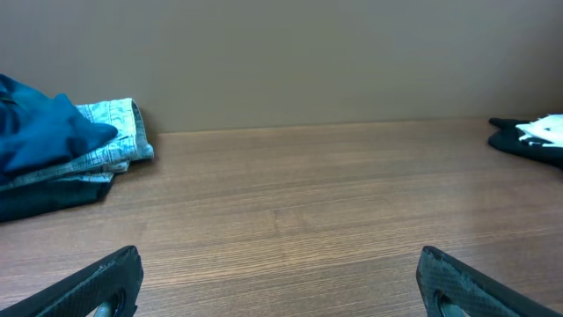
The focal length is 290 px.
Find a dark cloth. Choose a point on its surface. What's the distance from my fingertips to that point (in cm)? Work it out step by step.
Where the fingertips would meet: at (279, 260), depth ≈ 9.5 cm
Dark cloth: at (33, 199), depth ≈ 35.8 cm
Forward = object depth - fingertip depth = 35.8 - 9.5 = 26.3 cm
Right of the fingertips ≈ -31.4 cm
Down from the fingertips ≈ 1.7 cm
Distance = √(forward² + right² + down²) = √(26.3² + (-31.4)² + 1.7²) = 41.0 cm
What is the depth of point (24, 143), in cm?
35.0
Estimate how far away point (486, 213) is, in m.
0.394
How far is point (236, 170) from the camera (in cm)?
47.2
